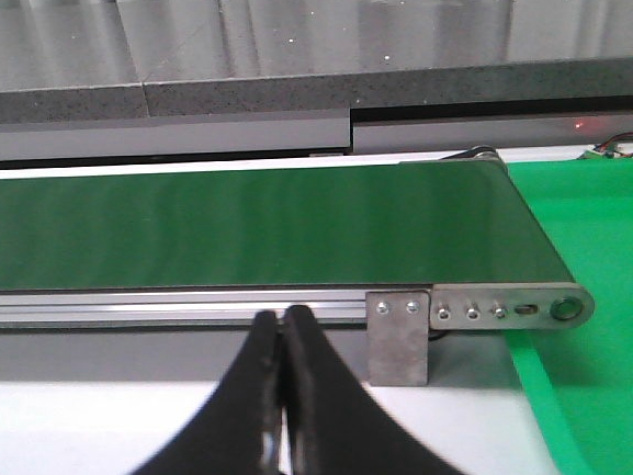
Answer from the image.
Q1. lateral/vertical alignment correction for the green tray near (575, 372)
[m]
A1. 0.170 m right, 0.135 m down

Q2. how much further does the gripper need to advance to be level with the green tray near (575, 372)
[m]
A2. 0.167 m

